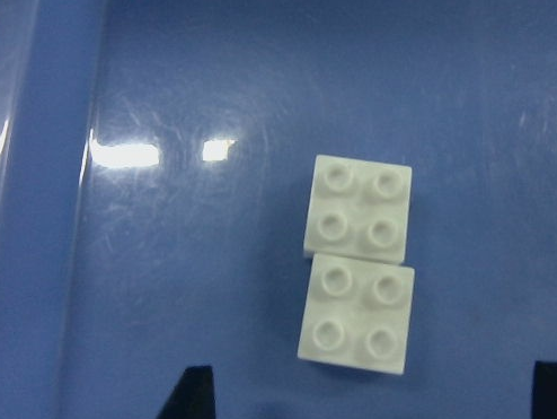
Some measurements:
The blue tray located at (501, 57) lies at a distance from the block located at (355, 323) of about 121mm.
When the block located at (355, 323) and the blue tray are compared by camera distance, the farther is the blue tray.
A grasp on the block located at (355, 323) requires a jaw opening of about 31mm.
